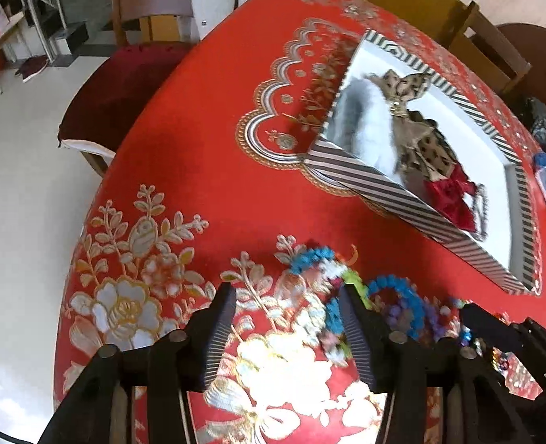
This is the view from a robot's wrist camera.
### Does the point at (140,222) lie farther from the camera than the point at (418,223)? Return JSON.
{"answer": false}

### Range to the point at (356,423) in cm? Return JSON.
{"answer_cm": 14}

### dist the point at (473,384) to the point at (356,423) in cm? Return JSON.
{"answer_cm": 14}

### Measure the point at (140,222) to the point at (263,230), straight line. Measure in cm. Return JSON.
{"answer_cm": 8}

